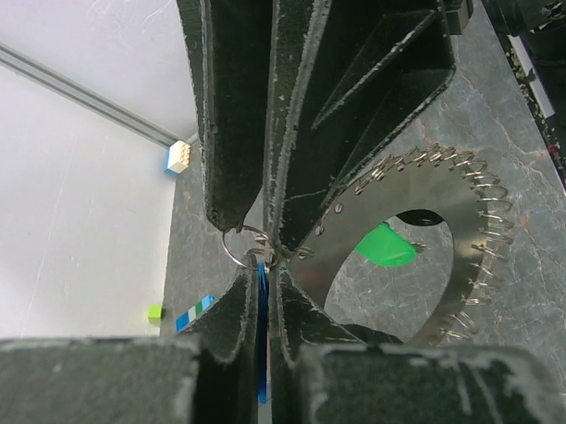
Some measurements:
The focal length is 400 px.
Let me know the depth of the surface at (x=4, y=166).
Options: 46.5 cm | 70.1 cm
70.1 cm

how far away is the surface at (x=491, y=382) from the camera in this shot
3.2 cm

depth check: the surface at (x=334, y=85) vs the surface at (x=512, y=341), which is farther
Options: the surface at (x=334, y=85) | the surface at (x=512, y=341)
the surface at (x=512, y=341)

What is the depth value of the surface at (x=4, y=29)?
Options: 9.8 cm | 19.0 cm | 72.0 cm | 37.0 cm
72.0 cm

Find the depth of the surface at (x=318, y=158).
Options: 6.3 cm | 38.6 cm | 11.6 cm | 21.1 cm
11.6 cm

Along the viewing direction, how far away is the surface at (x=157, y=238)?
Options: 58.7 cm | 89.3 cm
89.3 cm

